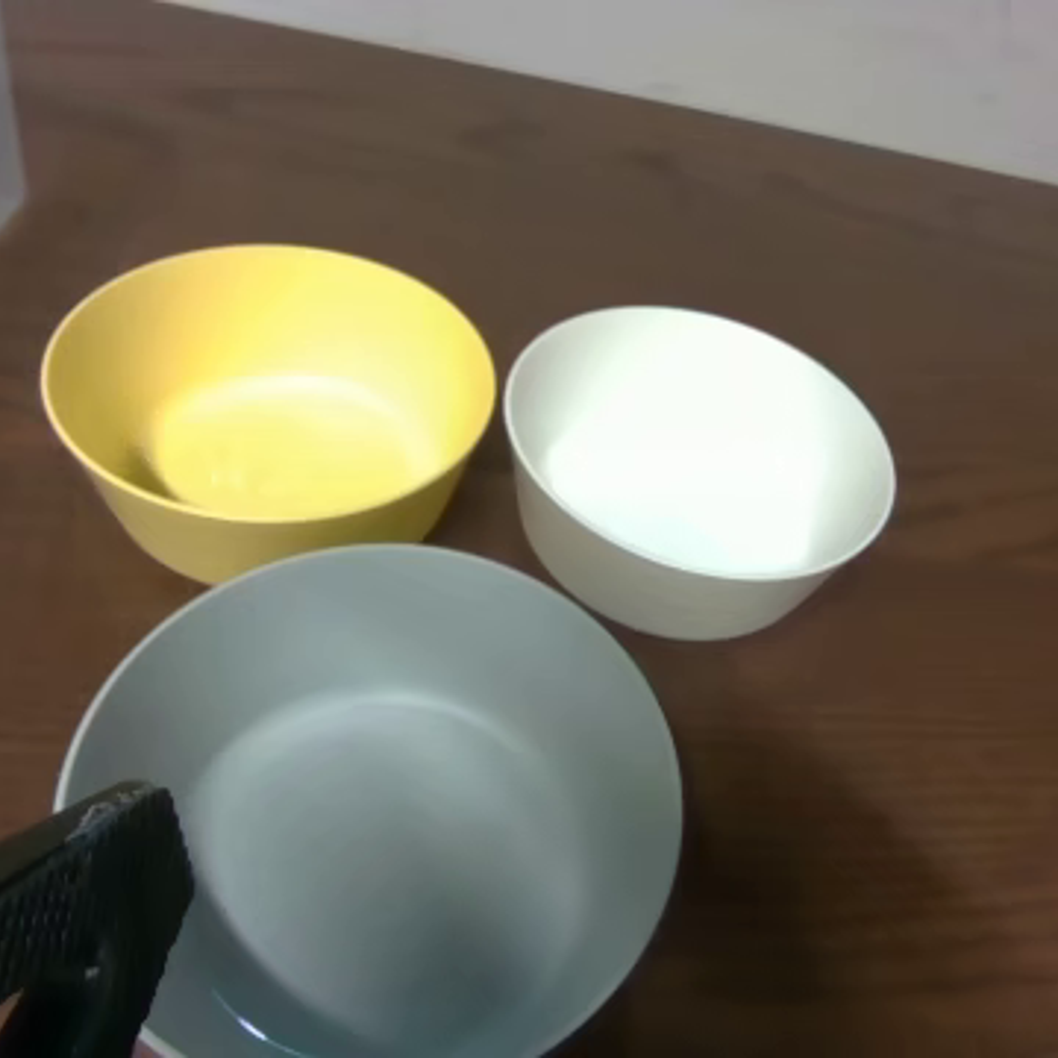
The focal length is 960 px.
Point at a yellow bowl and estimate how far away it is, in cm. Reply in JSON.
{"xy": [265, 371], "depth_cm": 31.5}
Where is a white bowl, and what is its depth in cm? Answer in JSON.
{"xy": [697, 445], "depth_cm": 33.9}
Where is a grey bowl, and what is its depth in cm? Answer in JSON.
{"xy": [383, 709], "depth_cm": 24.8}
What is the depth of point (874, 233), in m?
0.501
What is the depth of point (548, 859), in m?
0.230
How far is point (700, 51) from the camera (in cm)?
53.7
